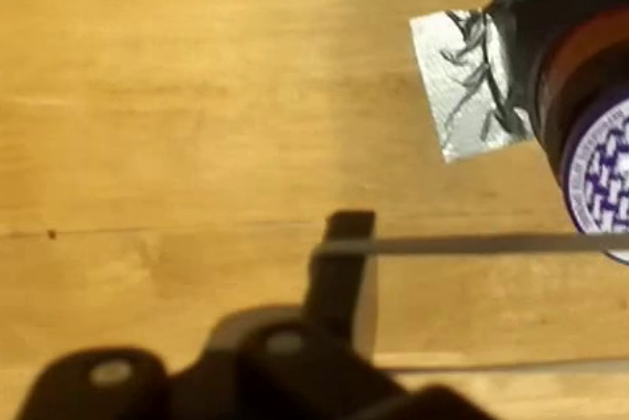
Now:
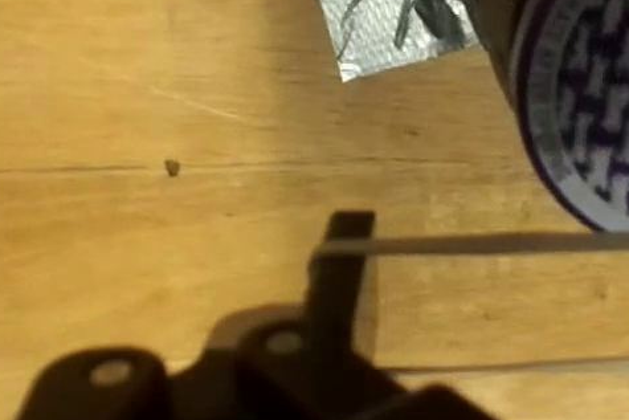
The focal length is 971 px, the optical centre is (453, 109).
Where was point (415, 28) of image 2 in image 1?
[494, 128]
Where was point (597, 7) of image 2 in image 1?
[603, 143]
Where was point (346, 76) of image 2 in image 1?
[448, 159]
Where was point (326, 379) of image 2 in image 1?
on the gripper
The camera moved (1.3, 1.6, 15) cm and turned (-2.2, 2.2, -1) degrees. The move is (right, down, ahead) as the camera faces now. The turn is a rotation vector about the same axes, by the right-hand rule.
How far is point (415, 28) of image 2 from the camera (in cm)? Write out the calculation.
Same point in image 1: (494, 128)
Lens distortion: small
With the camera's turn undone = (494, 128) rotated by (2.2, -2.2, 1) degrees = (457, 91)
Disparity in y = 91 − 28 = 63 px
Pixels from centre = 91 − 109 = -18 px
Depth = (focal length × move down − pixels from centre × move ahead) / disparity = (971 × 1.6 − (-18) × 15) / 63 = (1553.6 − (-270)) / 63 = 1823.6 / 63 = 28.9 cm
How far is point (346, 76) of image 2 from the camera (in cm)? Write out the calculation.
Same point in image 1: (448, 159)
Lens distortion: small
With the camera's turn undone = (448, 159) rotated by (2.2, -2.2, 1) degrees = (410, 121)
Disparity in x = 410 − 346 = 64 px
Pixels from centre = 410 − 453 = -43 px
Depth = (focal length × move right − pixels from centre × move ahead) / disparity = (971 × 1.3 − (-43) × 15) / 64 = (1262.3 − (-645)) / 64 = 1907.3 / 64 = 29.8 cm
